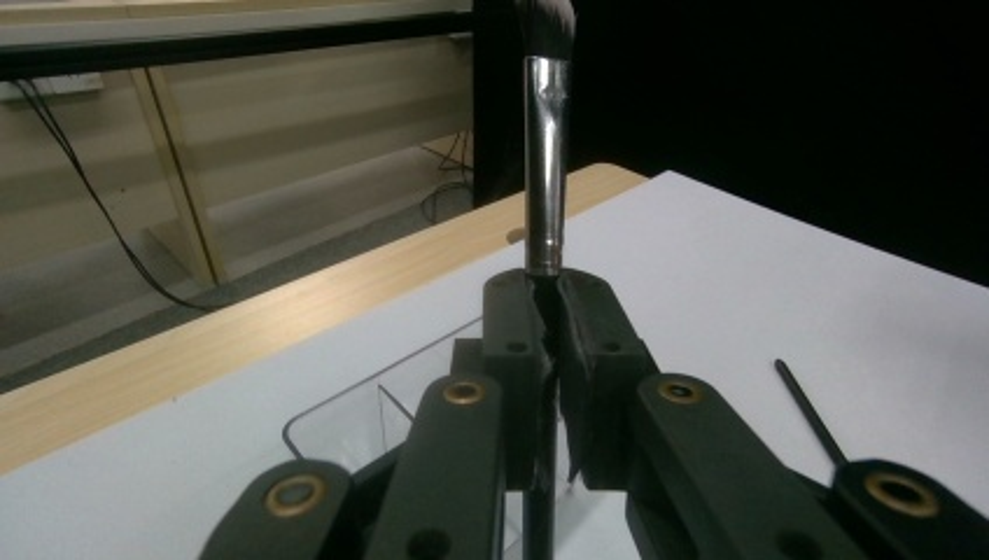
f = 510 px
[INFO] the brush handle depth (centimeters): 8.6
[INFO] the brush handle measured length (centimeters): 3.7
